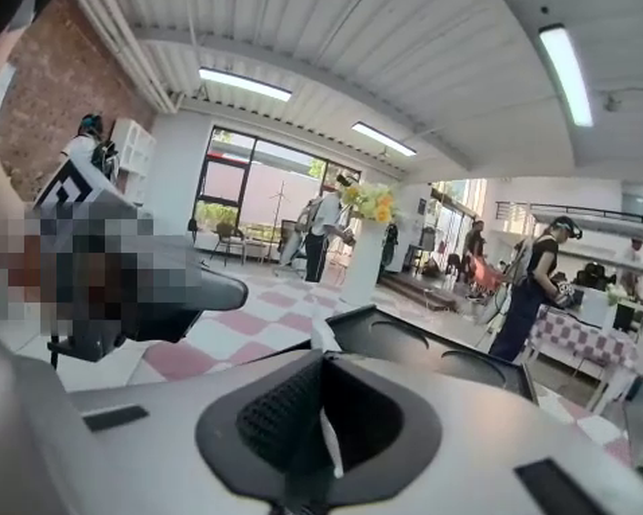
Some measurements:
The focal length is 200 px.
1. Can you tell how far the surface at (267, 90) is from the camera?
around 2.06 m
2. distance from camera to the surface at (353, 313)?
around 0.28 m
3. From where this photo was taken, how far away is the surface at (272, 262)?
around 4.22 m
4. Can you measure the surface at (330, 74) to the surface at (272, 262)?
around 3.48 m
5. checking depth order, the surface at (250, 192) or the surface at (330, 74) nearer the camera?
the surface at (330, 74)
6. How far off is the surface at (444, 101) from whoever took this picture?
around 1.94 m
